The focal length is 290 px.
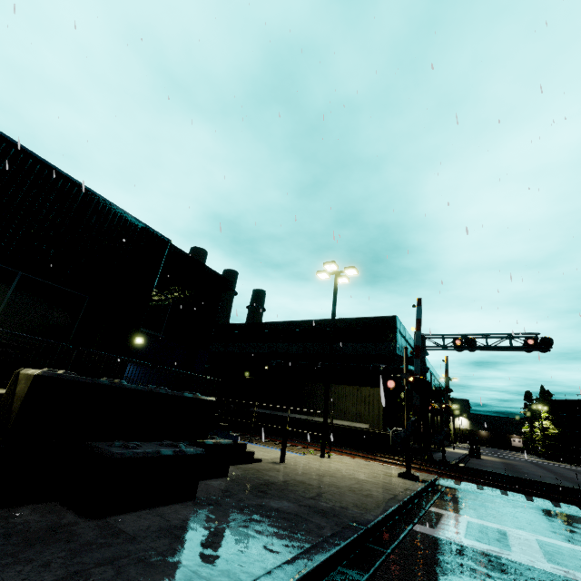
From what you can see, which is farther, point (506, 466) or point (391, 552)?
point (506, 466)

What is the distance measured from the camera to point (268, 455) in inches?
506

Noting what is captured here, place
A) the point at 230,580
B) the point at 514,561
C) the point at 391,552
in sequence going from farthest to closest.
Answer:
the point at 514,561 → the point at 391,552 → the point at 230,580

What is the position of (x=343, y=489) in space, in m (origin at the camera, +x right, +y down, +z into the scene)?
(1.46, 5.48, 7.99)

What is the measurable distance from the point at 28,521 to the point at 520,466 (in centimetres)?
4346

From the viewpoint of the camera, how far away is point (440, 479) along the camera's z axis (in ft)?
42.0

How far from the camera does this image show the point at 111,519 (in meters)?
4.16

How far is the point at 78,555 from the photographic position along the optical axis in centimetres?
320

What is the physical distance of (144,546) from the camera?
3.58 m

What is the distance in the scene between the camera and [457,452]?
3572 cm

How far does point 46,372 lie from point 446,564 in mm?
7354

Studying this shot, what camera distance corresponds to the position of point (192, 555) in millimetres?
3535

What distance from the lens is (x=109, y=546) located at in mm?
3469

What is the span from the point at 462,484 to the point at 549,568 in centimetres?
812

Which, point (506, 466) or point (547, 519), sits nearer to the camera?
point (547, 519)

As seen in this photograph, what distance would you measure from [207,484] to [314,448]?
442 inches

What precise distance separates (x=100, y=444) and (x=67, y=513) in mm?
937

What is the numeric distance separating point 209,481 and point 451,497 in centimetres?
903

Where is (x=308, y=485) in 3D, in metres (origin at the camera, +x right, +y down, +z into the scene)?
(0.48, 5.32, 7.93)

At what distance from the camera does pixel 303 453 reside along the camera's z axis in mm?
15102

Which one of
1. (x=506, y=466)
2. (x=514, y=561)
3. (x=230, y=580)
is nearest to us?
(x=230, y=580)

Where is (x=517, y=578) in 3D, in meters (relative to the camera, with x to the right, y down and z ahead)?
(3.75, 4.75, 4.79)

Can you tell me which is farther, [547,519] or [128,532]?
[547,519]
